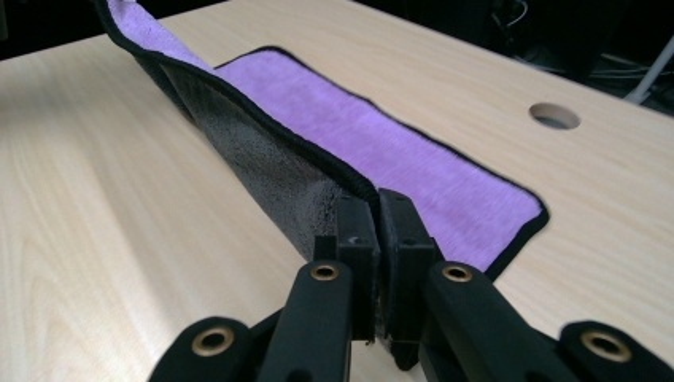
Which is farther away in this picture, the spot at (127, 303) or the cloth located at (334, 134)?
The cloth located at (334, 134)

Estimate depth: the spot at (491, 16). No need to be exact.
~1620 millimetres

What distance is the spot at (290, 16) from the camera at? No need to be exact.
~559 millimetres

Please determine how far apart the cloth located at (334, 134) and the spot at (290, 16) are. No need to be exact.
~325 millimetres

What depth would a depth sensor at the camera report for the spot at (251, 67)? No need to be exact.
~431 millimetres

